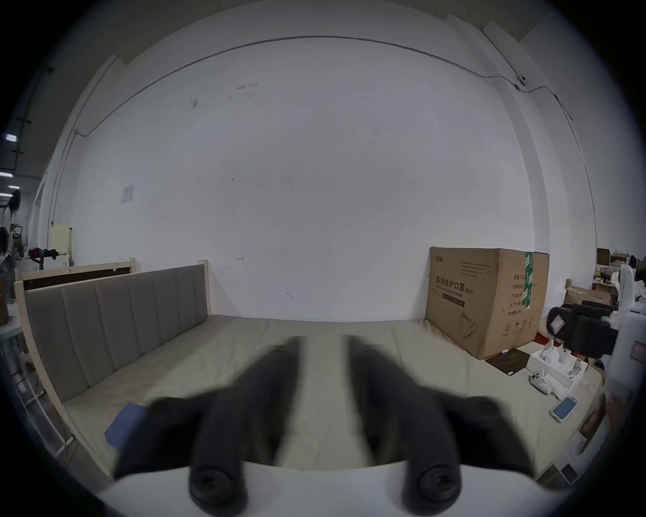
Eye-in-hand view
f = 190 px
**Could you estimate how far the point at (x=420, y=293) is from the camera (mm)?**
1174 millimetres.

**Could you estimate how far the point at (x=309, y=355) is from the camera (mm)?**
753 millimetres.

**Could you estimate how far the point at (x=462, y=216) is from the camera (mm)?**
1128 millimetres.

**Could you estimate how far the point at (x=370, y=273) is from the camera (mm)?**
1167 millimetres.

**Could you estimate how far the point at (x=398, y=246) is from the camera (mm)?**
1157 millimetres.

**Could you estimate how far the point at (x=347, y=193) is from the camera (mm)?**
1140 millimetres.

